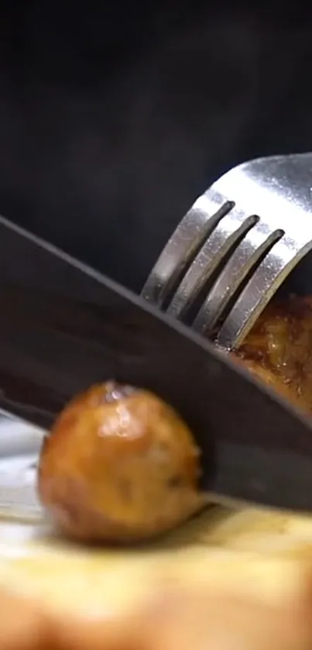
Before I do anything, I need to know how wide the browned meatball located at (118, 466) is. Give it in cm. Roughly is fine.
approximately 2cm
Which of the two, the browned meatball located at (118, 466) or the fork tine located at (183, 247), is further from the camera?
the fork tine
